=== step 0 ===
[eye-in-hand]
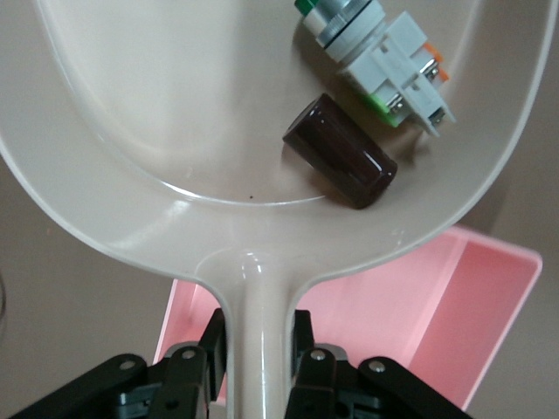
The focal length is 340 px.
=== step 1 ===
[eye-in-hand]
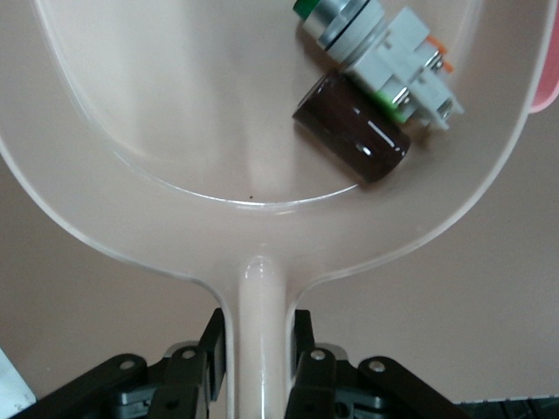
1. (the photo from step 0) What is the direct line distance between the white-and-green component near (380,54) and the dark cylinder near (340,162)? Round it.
It comes to 2 inches.
